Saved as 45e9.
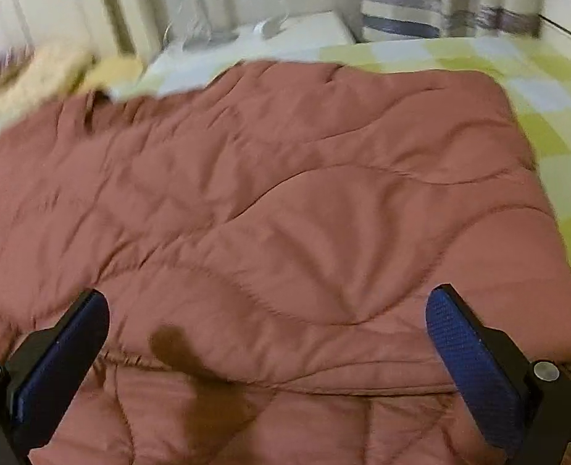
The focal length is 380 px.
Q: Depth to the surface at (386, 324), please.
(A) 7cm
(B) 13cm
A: B
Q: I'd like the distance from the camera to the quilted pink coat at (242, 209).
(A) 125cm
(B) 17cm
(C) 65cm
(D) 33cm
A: B
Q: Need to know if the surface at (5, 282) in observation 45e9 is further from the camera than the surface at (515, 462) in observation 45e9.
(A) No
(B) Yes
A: B
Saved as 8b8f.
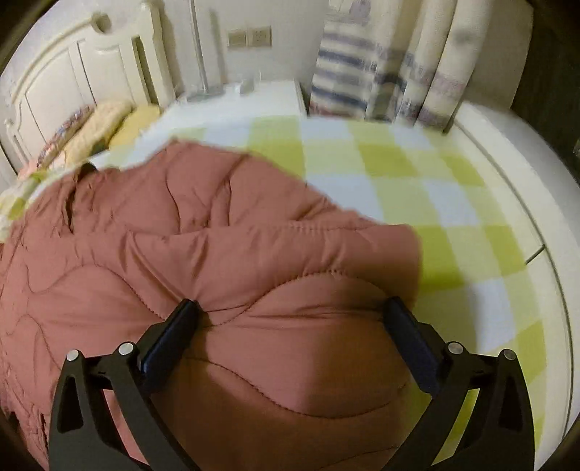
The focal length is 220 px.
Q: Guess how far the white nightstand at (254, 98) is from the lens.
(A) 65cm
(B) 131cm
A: A
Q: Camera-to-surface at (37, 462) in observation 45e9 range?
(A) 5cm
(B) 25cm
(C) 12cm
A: C
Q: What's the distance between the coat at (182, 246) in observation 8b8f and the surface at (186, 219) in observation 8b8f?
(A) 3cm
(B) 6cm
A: A
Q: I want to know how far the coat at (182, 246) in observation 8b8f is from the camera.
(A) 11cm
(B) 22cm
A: A
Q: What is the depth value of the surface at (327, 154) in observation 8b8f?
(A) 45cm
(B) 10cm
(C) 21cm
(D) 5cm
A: C
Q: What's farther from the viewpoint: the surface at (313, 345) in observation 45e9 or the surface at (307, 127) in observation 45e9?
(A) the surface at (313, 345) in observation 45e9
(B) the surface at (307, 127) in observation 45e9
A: B
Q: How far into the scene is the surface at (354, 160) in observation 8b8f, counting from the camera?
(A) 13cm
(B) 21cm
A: B
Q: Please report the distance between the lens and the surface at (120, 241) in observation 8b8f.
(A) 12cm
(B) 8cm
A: A
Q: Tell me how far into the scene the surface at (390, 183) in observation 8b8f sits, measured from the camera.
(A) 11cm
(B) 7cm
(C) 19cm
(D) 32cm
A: C
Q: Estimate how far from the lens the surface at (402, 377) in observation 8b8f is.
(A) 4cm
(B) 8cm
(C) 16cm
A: B
